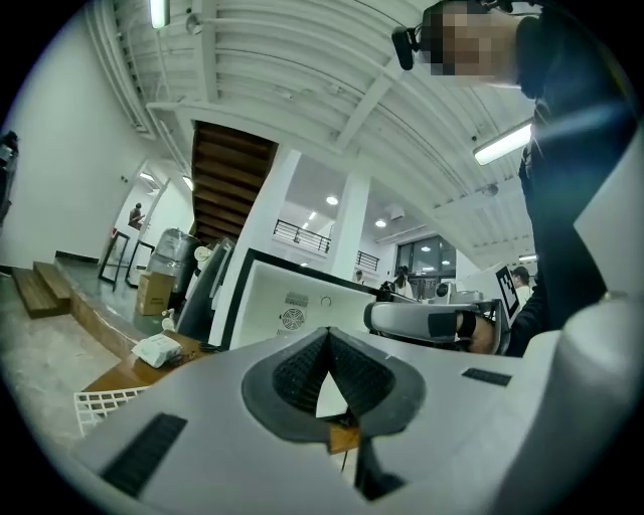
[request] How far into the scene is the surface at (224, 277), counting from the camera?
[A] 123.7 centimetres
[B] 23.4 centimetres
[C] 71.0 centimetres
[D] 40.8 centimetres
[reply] A
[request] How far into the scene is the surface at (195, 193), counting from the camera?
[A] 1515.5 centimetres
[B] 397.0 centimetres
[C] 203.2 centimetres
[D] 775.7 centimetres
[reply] C
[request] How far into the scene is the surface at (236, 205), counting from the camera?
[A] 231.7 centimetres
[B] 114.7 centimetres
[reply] A
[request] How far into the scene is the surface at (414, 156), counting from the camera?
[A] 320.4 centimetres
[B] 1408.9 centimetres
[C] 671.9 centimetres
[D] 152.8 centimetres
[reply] D
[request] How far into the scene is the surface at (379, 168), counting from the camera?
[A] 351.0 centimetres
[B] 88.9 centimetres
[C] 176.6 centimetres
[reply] C
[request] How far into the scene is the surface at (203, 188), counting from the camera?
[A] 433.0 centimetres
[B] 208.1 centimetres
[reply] B
